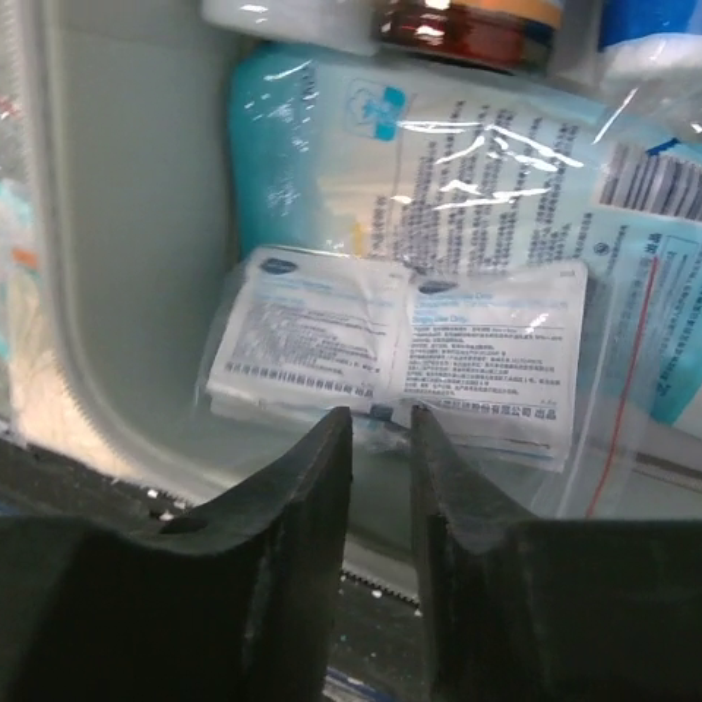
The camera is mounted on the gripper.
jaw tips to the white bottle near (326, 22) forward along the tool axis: 7 cm.
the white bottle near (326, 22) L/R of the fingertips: Left.
